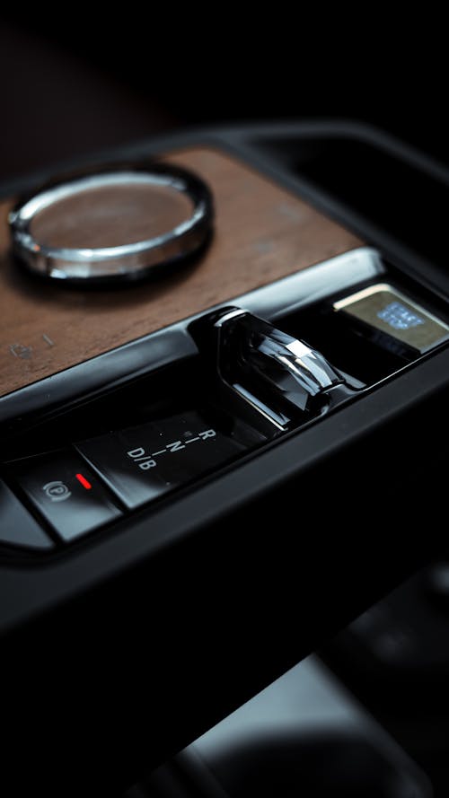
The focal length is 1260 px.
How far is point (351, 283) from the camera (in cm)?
40.5
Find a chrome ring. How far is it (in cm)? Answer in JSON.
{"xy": [121, 254], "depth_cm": 39.4}
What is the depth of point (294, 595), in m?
0.35
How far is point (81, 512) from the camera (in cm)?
33.5
